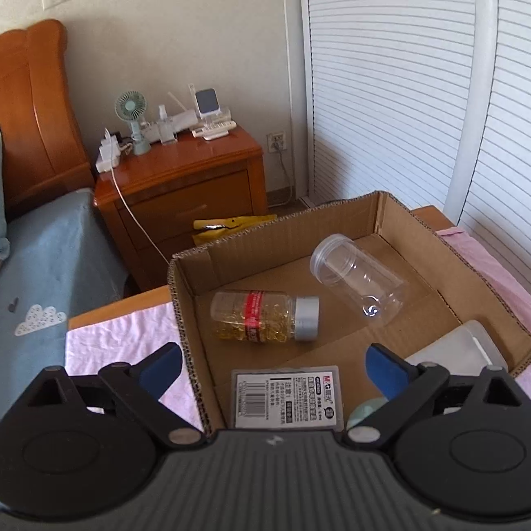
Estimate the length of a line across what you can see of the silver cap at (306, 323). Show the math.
Actual size ~ 3.6 cm
Opposite edges: (306, 340), (307, 297)
Apparent size = sqrt((307 - 306)**2 + (340 - 297)**2) = 43 px
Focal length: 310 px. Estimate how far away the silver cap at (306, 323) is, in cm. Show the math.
Depth = focal length * actual size / apparent size = 310 * 3.6 / 43 = 26.0 cm
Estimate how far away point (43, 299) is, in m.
0.469
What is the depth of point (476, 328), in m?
0.207
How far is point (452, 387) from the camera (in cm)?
7.8
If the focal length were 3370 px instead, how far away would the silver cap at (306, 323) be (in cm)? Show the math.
Depth = focal length * actual size / apparent size = 3370 * 3.6 / 43 = 282.1 cm
